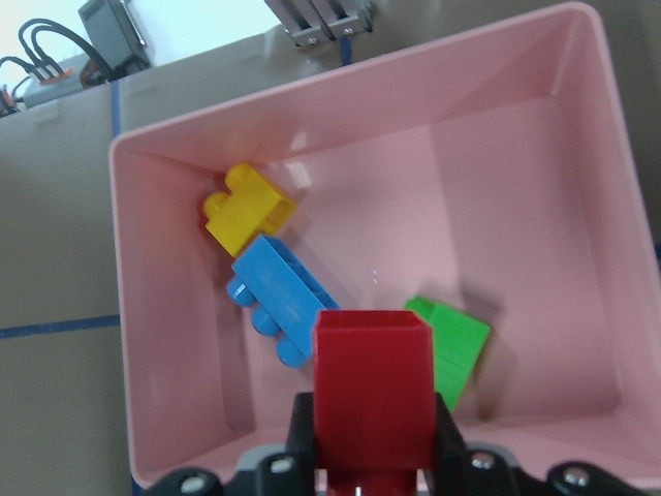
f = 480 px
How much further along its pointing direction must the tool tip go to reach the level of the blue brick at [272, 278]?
8.3 in along the approach axis.
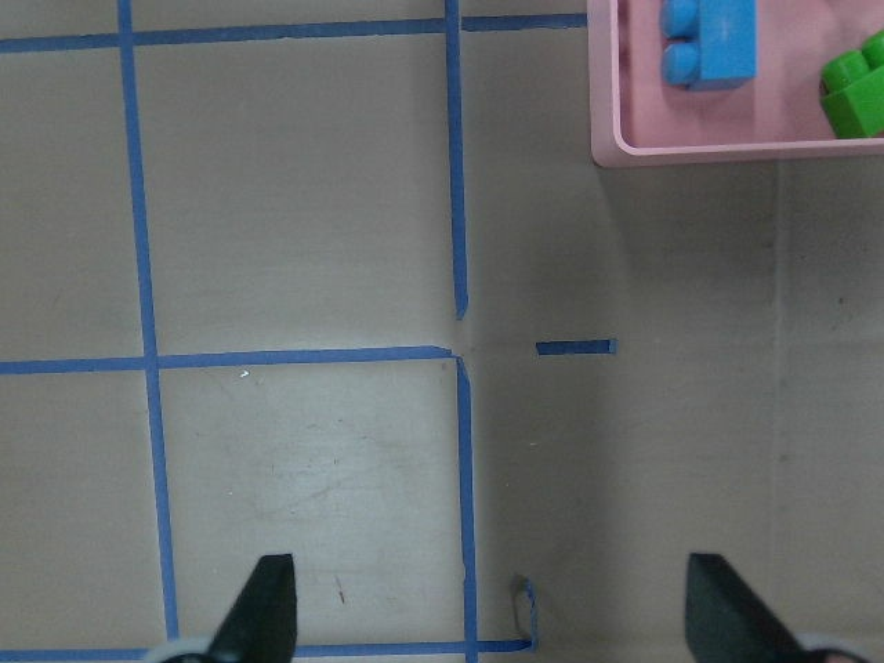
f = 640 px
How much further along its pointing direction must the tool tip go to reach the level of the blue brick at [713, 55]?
11.8 in along the approach axis.
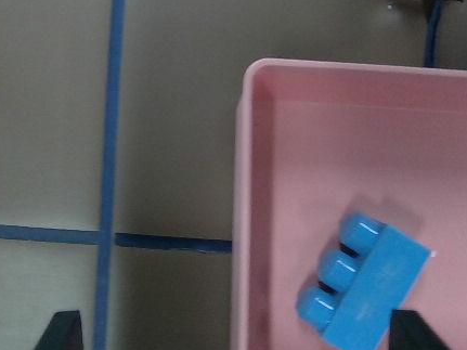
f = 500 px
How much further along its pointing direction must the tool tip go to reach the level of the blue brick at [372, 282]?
7.3 in along the approach axis.
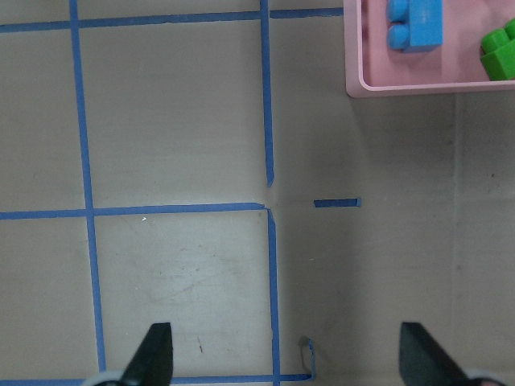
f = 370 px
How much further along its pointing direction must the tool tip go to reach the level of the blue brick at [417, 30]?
11.7 in along the approach axis.
